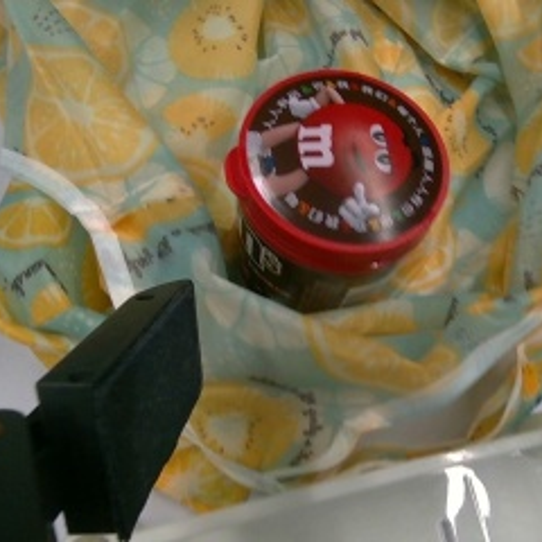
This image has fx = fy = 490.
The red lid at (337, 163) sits 14.0 centimetres from the camera.
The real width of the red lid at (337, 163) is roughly 6.0 centimetres.
